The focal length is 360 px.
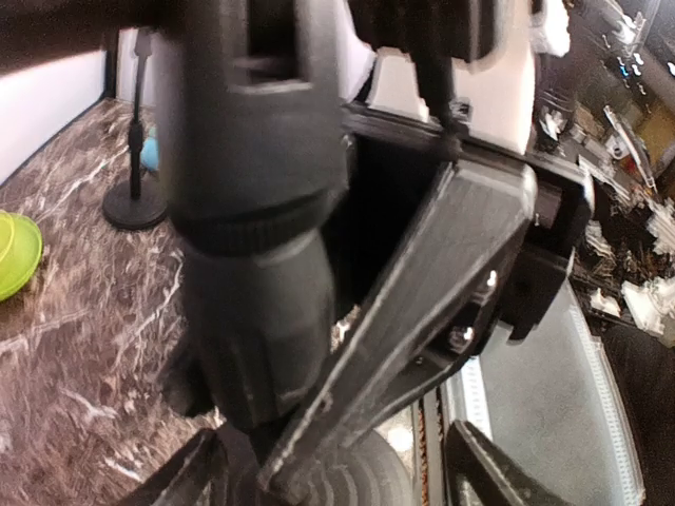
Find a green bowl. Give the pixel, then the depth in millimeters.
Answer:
(16, 253), 364 millimeters

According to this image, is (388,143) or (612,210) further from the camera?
(612,210)

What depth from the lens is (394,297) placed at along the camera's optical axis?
62 mm

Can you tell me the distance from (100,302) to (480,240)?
450 millimetres

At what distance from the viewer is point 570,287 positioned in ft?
2.528

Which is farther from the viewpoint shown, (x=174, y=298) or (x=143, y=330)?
(x=174, y=298)

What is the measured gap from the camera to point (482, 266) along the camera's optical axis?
0.066m

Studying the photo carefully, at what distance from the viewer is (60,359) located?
31.8 centimetres

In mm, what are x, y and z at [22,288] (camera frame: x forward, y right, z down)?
(348, -393, 43)

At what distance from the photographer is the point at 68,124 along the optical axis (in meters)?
0.592

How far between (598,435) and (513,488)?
2.249 feet

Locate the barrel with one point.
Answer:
(332, 480)

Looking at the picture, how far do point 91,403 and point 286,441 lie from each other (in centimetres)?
37.0

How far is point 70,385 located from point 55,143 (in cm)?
49.1

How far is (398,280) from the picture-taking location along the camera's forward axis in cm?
6.3

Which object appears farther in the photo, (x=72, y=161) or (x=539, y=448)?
(x=72, y=161)

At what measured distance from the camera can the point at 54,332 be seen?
13.15 inches

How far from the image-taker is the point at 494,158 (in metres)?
0.081

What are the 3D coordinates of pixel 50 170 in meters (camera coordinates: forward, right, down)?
(0.492, -0.488, -0.147)
